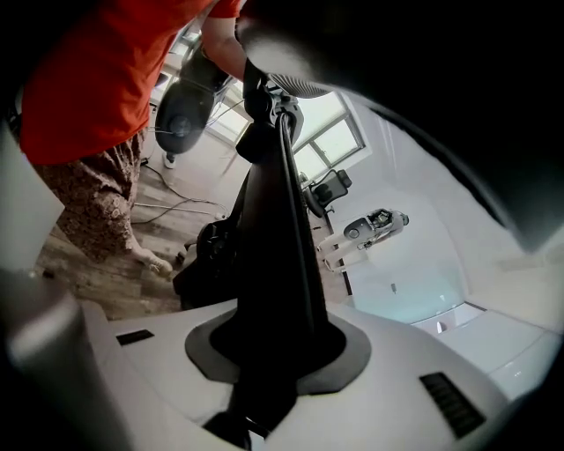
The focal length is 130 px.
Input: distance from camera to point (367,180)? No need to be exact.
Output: Roughly 9 feet.
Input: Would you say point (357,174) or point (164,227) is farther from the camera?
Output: Point (357,174).
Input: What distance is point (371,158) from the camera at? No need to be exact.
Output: Roughly 9 feet.
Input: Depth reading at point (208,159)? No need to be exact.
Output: Roughly 5 feet.
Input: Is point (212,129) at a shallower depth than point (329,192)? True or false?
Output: True.
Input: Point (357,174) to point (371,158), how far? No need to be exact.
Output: Roughly 2 feet.
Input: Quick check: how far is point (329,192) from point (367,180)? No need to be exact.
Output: Roughly 4 feet.
